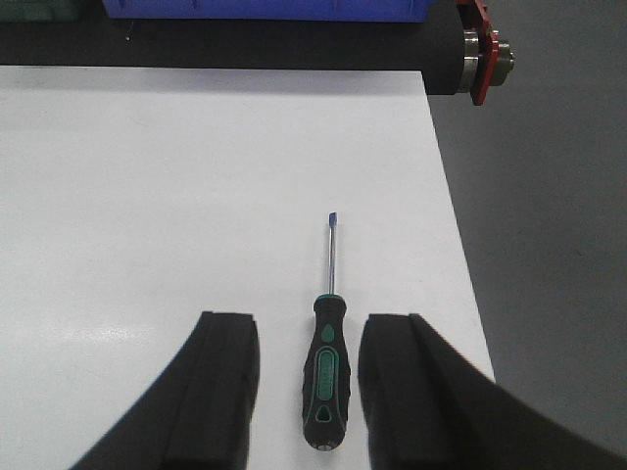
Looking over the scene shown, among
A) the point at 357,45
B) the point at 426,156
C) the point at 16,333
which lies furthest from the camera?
the point at 357,45

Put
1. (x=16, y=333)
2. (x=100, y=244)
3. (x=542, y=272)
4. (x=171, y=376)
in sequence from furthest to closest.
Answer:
(x=542, y=272), (x=100, y=244), (x=16, y=333), (x=171, y=376)

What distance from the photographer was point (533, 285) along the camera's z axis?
53.50 inches

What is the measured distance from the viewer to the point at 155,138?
559 mm

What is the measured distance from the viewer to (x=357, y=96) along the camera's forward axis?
2.023 ft

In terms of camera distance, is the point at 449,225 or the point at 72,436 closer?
the point at 72,436

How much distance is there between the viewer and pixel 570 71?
85.52 inches

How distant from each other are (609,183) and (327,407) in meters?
1.679

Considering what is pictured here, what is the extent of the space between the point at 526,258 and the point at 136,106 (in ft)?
3.951

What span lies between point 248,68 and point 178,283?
14.45 inches

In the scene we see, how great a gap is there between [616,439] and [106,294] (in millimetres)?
1140

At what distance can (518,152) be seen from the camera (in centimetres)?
177.5

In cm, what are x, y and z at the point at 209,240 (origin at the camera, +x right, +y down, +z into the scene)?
(-9.6, 2.0, 44.6)

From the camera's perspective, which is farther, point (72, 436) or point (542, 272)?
point (542, 272)

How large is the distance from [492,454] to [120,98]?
25.27 inches

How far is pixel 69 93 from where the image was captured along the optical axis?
0.627 metres

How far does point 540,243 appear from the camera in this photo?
4.819 ft

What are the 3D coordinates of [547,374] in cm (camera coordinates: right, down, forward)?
(55.9, 37.3, 117.1)

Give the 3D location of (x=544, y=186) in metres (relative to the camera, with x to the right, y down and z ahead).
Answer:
(0.775, -0.109, 1.643)

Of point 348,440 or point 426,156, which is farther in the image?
point 426,156

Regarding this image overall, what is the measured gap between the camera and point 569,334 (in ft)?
4.094

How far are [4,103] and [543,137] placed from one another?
5.757 ft

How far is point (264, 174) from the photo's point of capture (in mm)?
511
